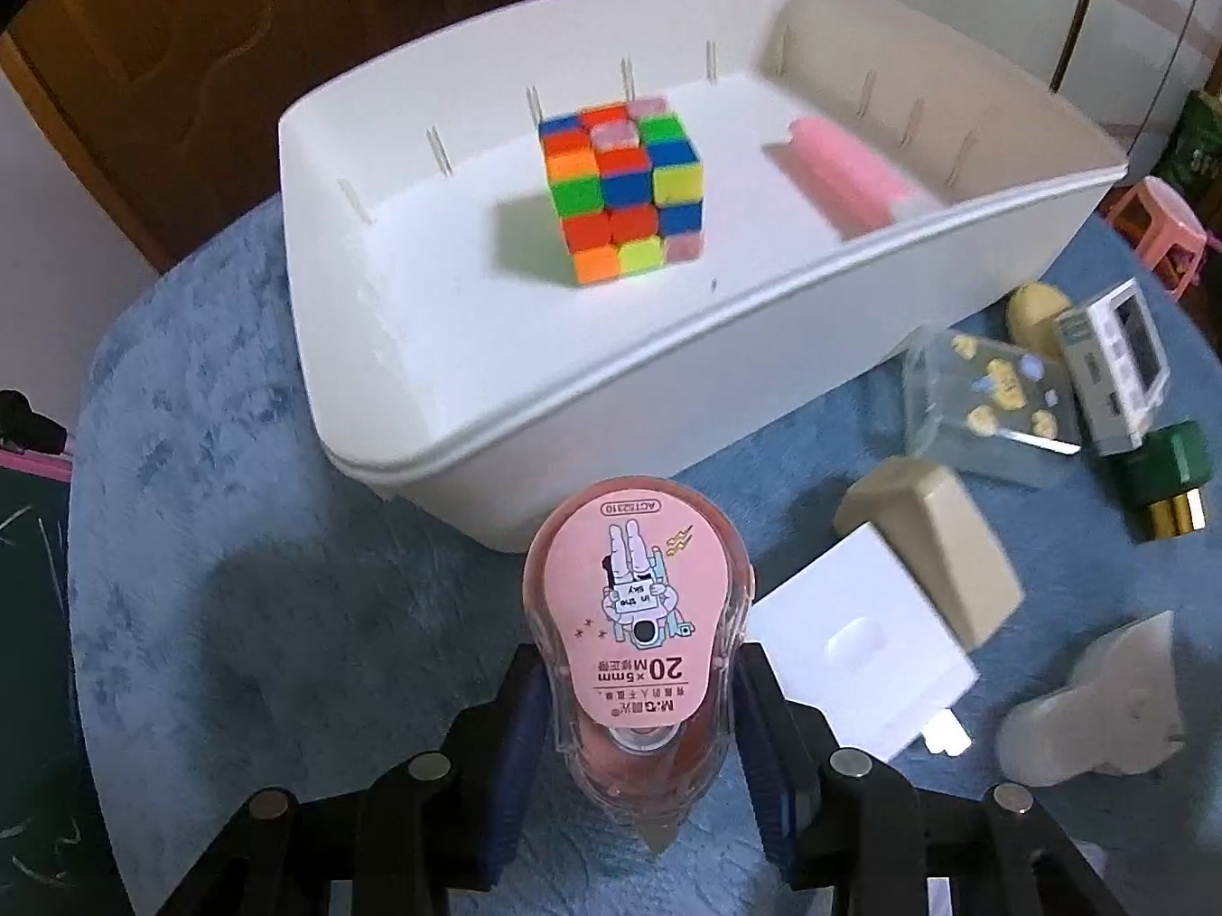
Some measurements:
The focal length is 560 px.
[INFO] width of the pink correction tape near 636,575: 4 centimeters
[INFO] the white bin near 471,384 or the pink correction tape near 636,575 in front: The pink correction tape
